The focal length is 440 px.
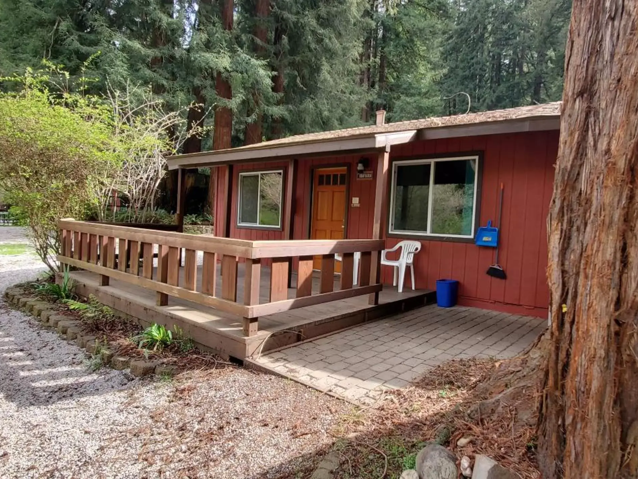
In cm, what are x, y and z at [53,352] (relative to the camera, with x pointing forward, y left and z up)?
(443, 258, -111)

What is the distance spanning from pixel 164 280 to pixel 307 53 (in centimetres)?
1243

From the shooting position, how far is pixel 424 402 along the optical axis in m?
2.74

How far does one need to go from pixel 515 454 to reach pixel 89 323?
4641mm

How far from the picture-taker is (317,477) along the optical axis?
6.83 feet

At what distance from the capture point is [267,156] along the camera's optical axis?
653 cm

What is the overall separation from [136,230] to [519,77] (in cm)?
1942

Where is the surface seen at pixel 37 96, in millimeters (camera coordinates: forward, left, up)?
(6479, 3997, 2038)

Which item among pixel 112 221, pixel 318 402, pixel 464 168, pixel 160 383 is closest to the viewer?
pixel 318 402

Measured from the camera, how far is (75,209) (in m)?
7.01

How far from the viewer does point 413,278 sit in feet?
20.5

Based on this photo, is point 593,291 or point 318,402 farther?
point 318,402

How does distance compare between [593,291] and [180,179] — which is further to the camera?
[180,179]

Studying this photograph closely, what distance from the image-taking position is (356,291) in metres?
4.74

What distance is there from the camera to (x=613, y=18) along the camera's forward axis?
1.39m

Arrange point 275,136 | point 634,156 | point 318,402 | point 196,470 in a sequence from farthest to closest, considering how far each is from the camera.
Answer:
point 275,136, point 318,402, point 196,470, point 634,156

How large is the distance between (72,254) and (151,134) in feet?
10.7

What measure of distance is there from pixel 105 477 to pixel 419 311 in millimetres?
3916

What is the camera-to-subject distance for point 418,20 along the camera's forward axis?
61.5 ft

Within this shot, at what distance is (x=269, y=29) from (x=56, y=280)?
10.9 meters

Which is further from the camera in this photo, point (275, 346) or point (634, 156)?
point (275, 346)

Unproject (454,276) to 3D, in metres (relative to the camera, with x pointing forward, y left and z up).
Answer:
(5.87, -1.84, -0.49)

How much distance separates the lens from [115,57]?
12.0 m
